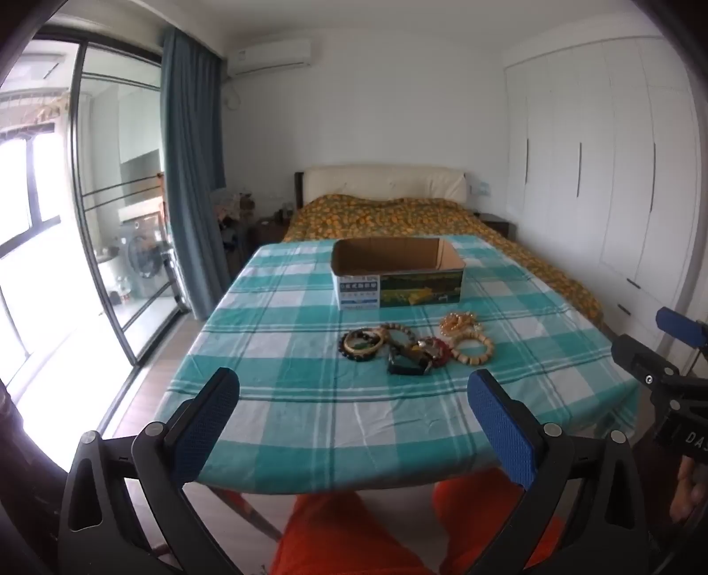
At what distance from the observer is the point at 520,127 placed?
7.064 feet

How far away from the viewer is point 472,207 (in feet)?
9.254

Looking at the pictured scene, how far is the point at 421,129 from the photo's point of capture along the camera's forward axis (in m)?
2.411

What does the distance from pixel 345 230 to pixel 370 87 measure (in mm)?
1583

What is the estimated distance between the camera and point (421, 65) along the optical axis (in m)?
2.061

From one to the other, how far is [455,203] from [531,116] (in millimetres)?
1360

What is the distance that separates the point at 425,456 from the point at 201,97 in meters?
2.855

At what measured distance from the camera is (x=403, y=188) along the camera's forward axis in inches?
99.30

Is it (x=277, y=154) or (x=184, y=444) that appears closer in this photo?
(x=184, y=444)

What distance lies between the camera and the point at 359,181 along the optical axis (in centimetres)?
248.6

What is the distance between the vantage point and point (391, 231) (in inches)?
84.20

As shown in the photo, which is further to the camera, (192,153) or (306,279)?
(192,153)

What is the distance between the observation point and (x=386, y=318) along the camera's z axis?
553mm

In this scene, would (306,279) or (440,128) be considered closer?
(306,279)

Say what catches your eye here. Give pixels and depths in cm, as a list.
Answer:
- desk (283,398): 37.0 cm
- single open cardboard box (398,274): 54.7 cm

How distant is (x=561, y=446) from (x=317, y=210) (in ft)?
8.069

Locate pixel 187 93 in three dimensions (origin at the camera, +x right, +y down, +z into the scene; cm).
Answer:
(-121.9, -148.5, 134.8)

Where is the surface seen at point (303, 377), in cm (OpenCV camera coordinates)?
(-7.5, 13.2, 41.0)
